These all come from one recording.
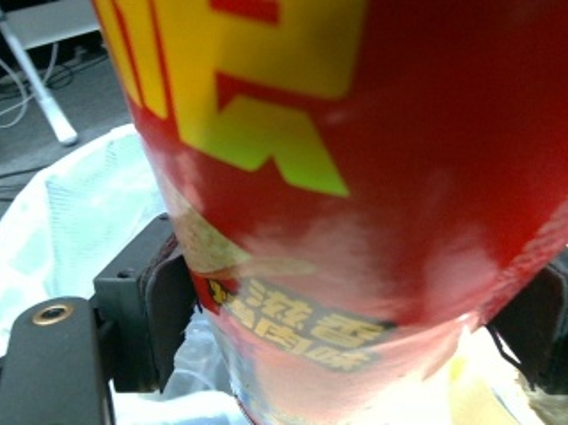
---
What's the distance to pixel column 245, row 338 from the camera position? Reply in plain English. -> Maybe 0.07m.
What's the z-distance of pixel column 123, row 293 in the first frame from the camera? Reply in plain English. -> 0.07m, roughly.
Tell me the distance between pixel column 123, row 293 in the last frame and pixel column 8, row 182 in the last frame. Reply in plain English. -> It's about 1.75m.
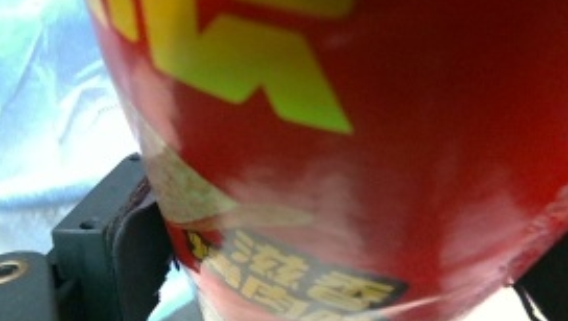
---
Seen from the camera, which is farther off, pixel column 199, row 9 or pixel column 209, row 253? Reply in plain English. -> Probably pixel column 209, row 253.
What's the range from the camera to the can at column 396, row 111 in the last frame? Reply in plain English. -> 0.04m from the camera.
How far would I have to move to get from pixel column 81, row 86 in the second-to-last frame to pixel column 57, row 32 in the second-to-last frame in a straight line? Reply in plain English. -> I'd say 0.30m.
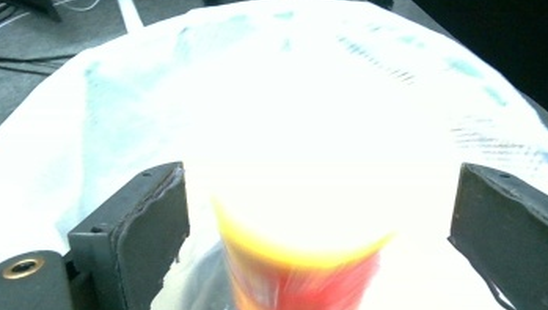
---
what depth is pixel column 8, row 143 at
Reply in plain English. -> Estimated at 0.13m.
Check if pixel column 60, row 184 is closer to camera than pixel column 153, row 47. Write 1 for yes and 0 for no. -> 1
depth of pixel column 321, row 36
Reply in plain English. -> 0.19m from the camera.
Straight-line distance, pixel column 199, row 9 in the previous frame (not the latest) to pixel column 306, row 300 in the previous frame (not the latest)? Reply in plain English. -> I'd say 0.04m.
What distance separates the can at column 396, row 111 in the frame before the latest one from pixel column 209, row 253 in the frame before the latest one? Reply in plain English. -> Straight line: 0.04m.
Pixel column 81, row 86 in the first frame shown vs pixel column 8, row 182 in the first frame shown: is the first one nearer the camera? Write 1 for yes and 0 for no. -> 0
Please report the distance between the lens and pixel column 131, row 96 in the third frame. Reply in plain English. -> Pixel column 131, row 96 in the third frame sits about 0.18m away.
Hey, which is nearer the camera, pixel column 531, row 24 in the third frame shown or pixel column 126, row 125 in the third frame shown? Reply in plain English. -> It's pixel column 126, row 125 in the third frame shown.
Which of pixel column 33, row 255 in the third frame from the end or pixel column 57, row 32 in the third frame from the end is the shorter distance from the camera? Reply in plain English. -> The closer one is pixel column 33, row 255 in the third frame from the end.
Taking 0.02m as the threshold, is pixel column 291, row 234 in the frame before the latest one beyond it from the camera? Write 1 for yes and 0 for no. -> 1
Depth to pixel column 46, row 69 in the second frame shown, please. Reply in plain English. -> 0.34m.
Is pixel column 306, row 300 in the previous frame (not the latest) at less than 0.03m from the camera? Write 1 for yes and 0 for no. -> 0
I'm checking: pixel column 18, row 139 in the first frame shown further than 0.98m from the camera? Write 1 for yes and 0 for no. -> 1
